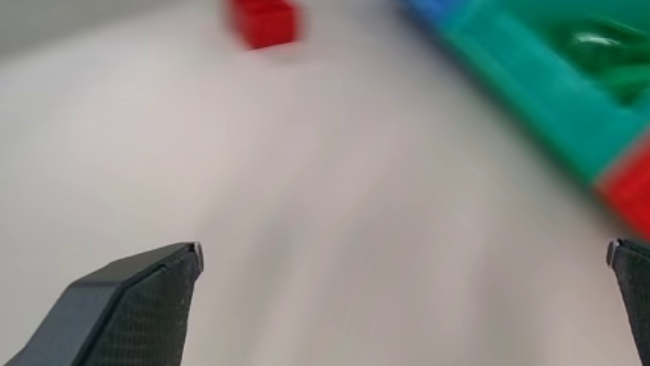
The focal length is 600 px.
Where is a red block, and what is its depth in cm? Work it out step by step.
Location: (261, 12)
Edges: (230, 20), (298, 12)
Span in pixels = √((298 − 230)² + (20 − 12)²) = 68 px
Actual span ≈ 3.6 cm
Depth = focal length × actual span / span in pixels = 600 × 3.6 / 68 = 31.8 cm
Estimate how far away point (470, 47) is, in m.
0.276
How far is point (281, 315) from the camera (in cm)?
19.7
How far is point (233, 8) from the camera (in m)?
0.312
